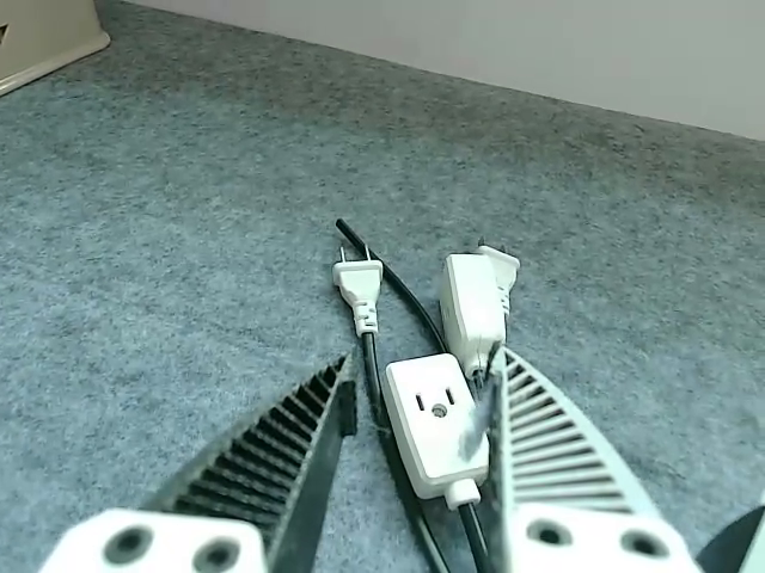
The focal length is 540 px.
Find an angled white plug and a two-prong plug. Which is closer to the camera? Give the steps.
Angled white plug: at (428, 400), depth: about 18.9 cm
Two-prong plug: at (356, 279), depth: about 24.2 cm
Depths: 18.9 < 24.2
Answer: angled white plug
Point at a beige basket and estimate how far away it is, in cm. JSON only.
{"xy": [46, 35], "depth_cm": 35.3}
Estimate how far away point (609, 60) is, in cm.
38.4
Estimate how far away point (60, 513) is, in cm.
17.4
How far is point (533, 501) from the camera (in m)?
0.086
